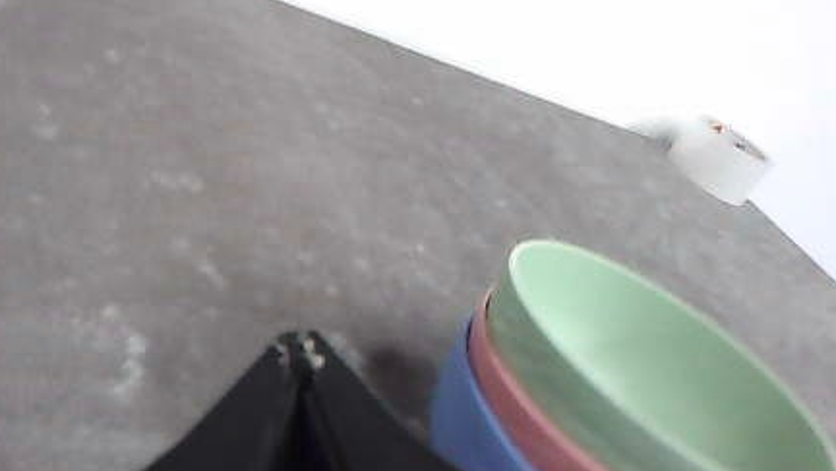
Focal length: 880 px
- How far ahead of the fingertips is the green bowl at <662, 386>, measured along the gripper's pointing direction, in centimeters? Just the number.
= 24.9
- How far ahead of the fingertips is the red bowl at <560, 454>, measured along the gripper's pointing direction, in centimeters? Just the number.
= 14.3
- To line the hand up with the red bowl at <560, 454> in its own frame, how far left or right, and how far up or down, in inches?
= 3.6 right and 5.0 down
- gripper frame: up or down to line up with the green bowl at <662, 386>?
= down
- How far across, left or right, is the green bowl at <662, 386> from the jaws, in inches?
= 6.9 right
